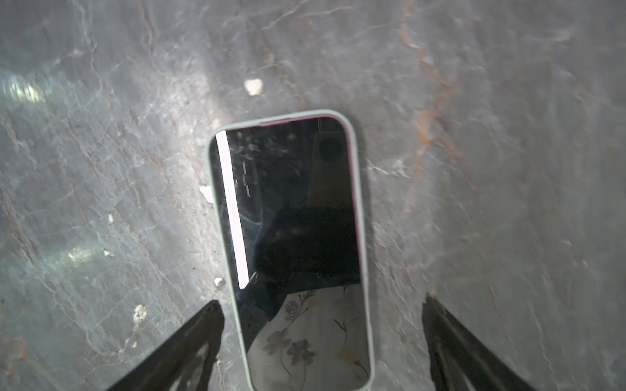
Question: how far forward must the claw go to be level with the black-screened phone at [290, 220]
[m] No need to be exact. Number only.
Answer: 0.03

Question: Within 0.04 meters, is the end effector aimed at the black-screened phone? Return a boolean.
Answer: true

